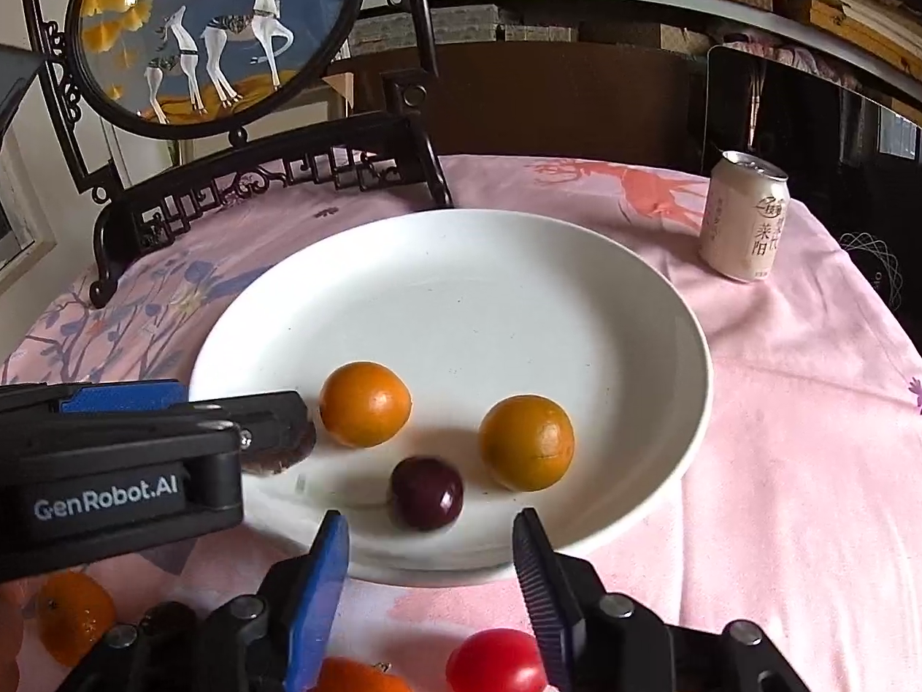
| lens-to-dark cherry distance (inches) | 6.2 |
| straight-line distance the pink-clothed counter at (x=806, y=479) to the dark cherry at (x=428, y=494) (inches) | 7.1 |
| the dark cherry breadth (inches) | 1.1 |
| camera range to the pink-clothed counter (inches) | 6.3 |
